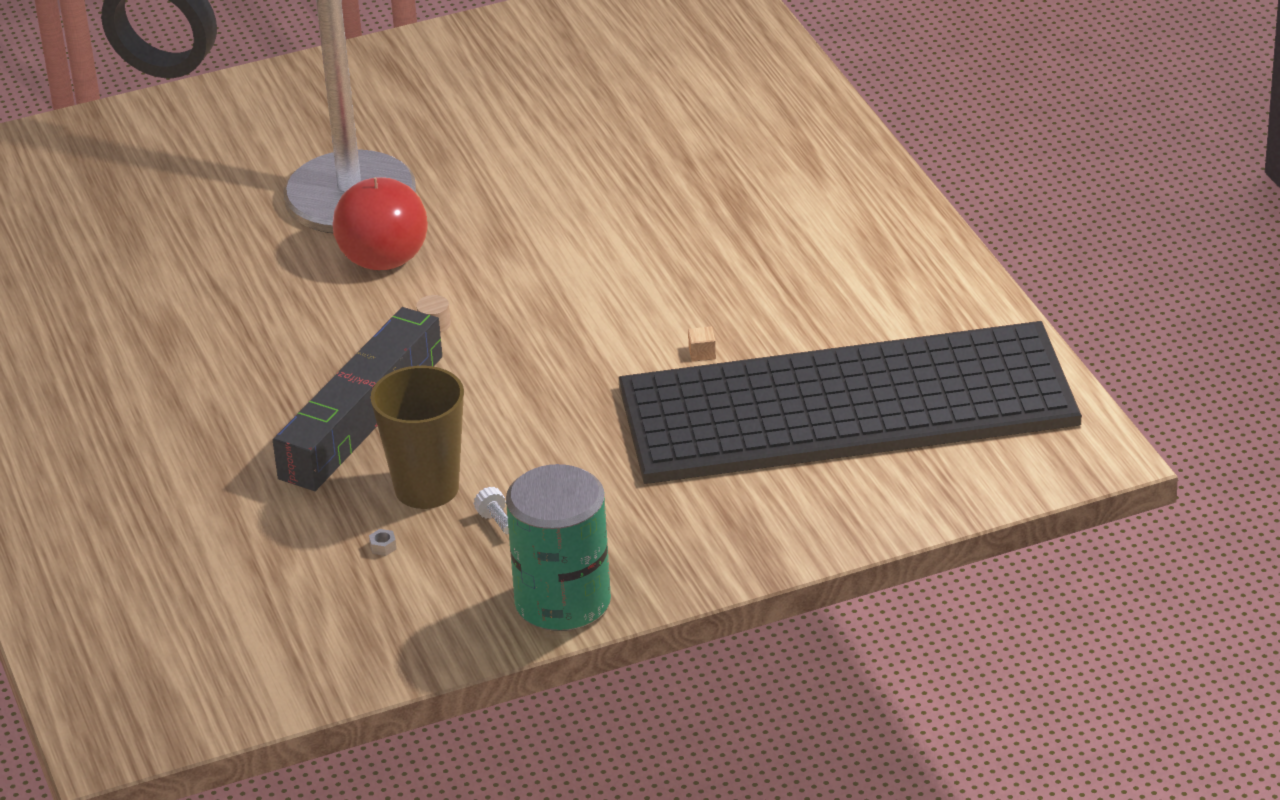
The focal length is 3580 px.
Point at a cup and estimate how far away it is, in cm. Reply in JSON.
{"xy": [421, 433], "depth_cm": 278.4}
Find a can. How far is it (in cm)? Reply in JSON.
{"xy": [558, 547], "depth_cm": 266.4}
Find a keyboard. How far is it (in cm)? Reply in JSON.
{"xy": [846, 401], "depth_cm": 290.1}
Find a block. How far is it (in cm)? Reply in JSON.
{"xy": [701, 343], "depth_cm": 296.8}
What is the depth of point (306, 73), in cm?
335.6
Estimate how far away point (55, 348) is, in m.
3.032
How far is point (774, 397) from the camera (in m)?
2.909
